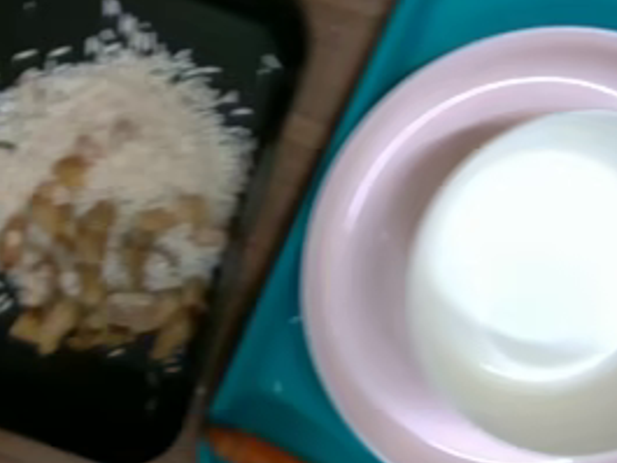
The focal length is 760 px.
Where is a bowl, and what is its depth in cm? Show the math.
Location: (585, 280)
Opposite edges: (586, 112), (586, 454)
Size in pixels = 454 − 112 = 342 px
Real size ≈ 13.3 cm
Distance from the camera = focal length × real size / size in pixels = 760 × 13.3 / 342 = 29.6 cm
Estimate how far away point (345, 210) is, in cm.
28.5
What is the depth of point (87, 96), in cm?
29.2
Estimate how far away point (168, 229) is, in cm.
29.4
